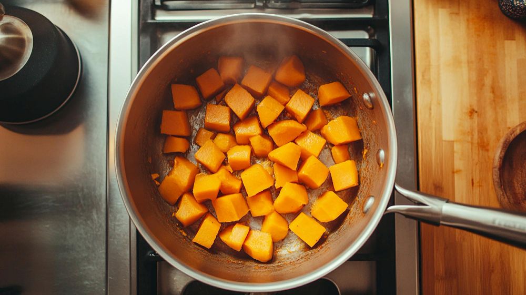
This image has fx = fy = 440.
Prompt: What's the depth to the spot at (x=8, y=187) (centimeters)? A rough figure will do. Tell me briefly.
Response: 38 cm.

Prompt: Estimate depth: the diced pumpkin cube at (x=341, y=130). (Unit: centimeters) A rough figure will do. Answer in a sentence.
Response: It's roughly 37 cm from the lens.

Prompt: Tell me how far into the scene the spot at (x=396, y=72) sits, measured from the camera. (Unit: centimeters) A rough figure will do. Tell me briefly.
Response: 35 cm, roughly.

